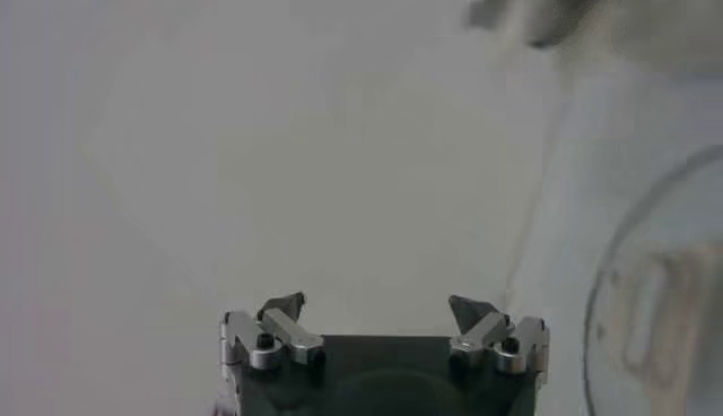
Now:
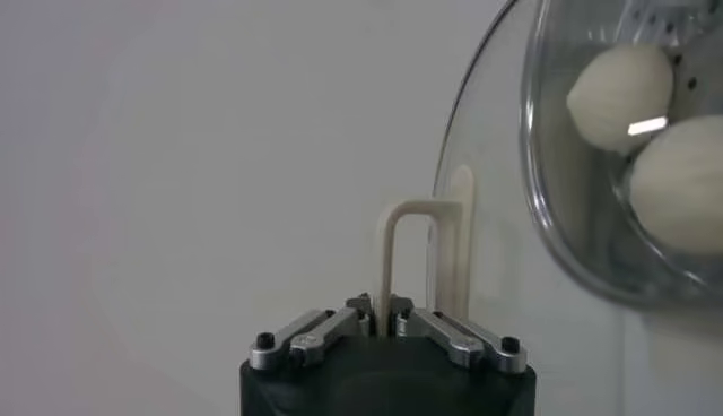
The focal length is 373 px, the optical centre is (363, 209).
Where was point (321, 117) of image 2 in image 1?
out of view
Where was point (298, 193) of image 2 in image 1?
[317, 18]
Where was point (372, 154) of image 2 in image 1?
out of view
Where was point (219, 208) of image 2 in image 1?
[254, 20]
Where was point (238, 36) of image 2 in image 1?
out of view
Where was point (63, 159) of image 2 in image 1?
out of view
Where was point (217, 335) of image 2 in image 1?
[240, 118]
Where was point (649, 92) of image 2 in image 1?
out of view
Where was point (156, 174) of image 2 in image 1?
out of view
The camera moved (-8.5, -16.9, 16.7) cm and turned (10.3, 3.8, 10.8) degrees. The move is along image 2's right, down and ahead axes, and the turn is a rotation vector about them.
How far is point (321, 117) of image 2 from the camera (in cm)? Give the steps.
Match in image 1: out of view, so can't triangulate
Depth ≈ 52.7 cm
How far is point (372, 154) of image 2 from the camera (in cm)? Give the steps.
Match in image 1: out of view, so can't triangulate
Depth ≈ 52.0 cm
